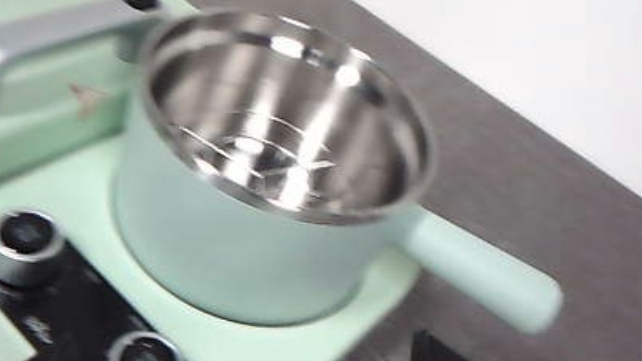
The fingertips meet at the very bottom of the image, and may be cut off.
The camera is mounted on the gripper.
gap fingertips the chrome handle - 27 cm.
